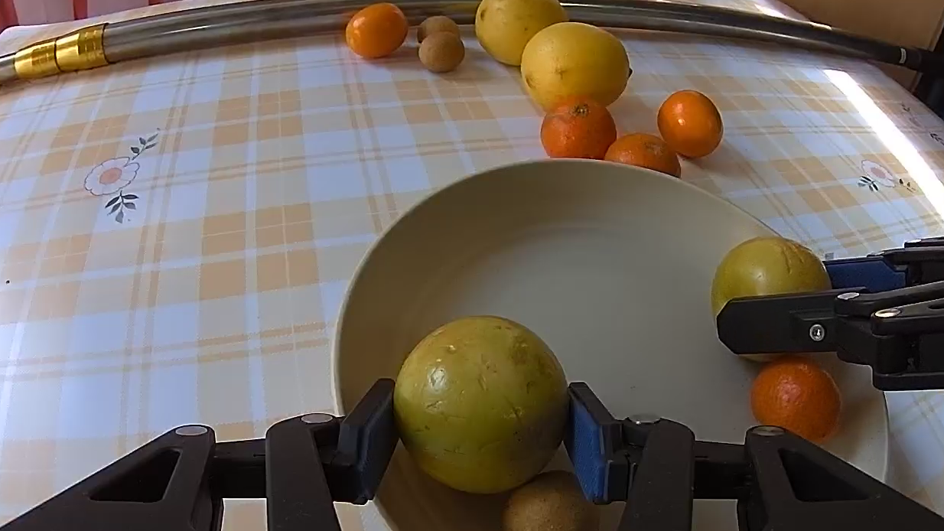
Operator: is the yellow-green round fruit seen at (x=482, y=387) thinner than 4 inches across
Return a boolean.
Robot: True
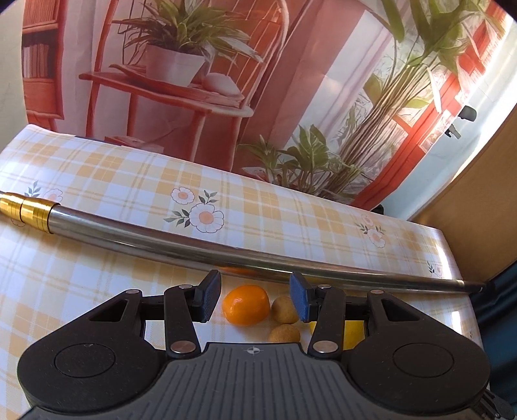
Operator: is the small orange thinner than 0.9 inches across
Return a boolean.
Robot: False
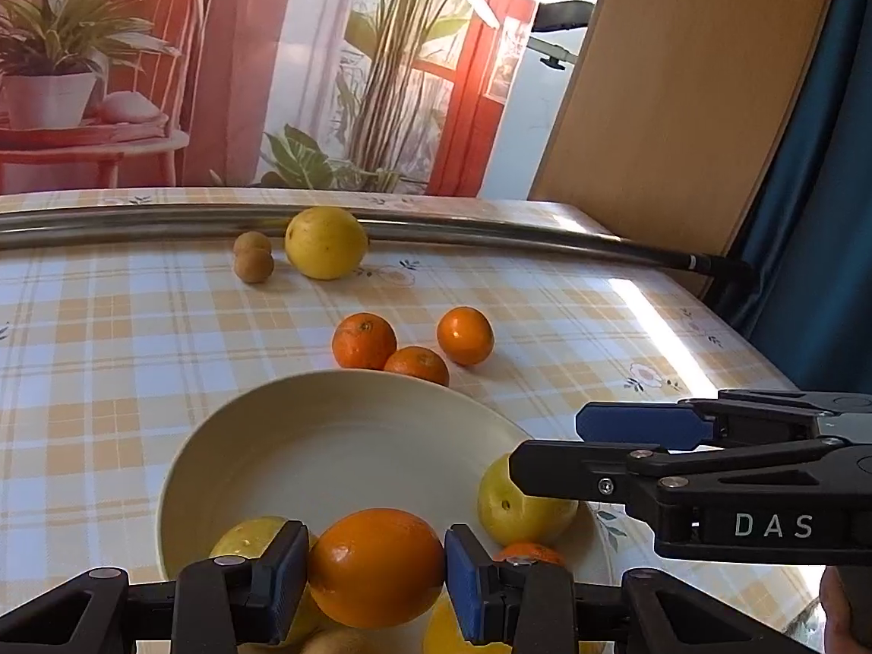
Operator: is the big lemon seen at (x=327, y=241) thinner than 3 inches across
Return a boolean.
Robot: True
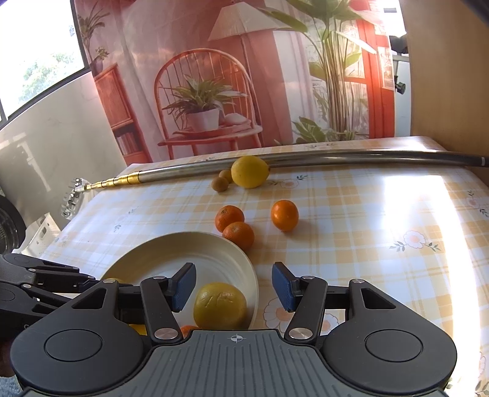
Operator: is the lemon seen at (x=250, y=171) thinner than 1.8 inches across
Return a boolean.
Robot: False
